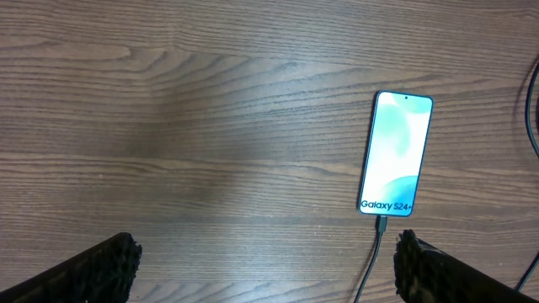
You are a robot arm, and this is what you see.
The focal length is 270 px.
Operator: What would you say the width of the phone at (x=402, y=109) is, in cm? Leave out the unit.
Robot: 7.4
Operator: how long the phone at (x=402, y=109) in real life
Report lengths in cm. Leave out the unit.
Robot: 15.5
